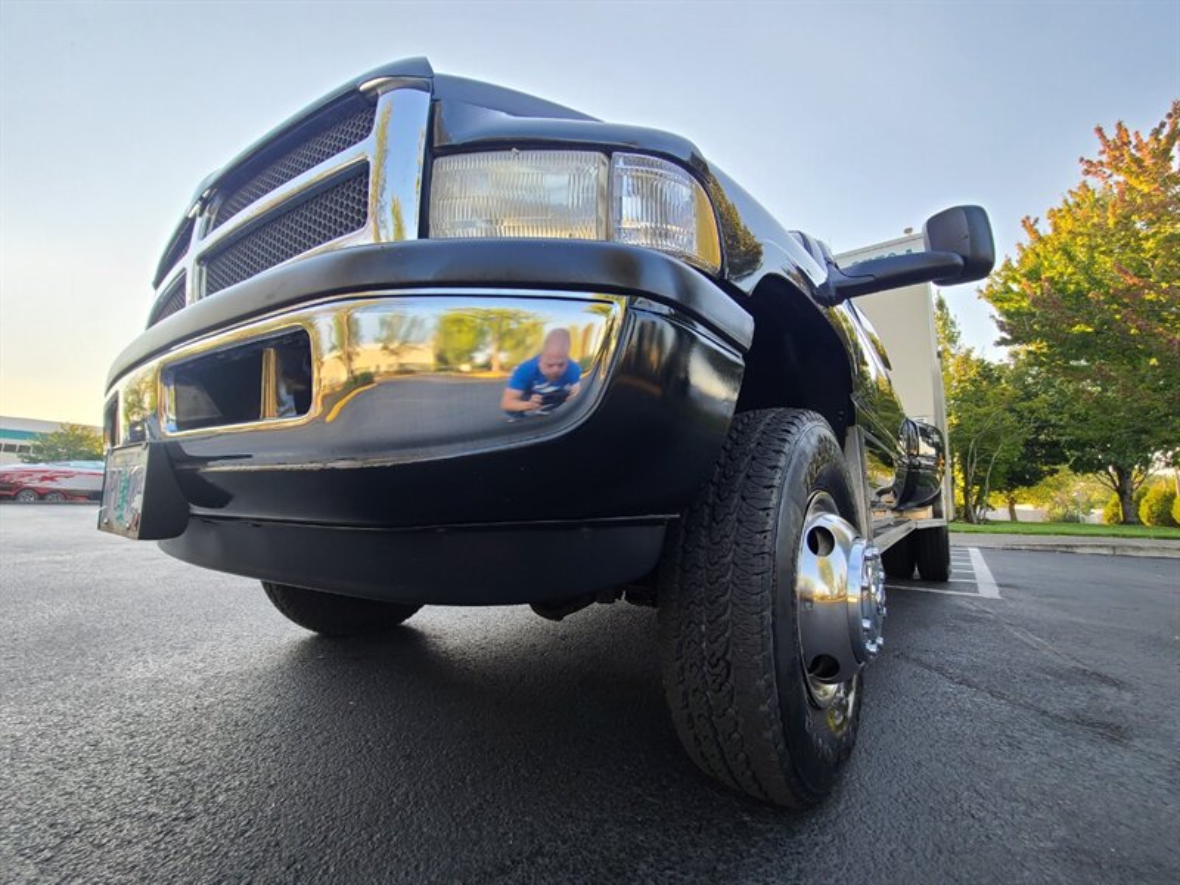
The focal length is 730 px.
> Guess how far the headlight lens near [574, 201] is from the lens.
Approx. 122.6 cm.
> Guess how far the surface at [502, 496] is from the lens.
Approx. 109.1 cm.
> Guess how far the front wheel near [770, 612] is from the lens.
Approx. 132.4 cm.
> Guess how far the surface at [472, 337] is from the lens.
Approx. 105.9 cm.
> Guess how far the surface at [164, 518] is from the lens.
Approx. 141.0 cm.
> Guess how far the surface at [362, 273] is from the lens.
Approx. 110.3 cm.
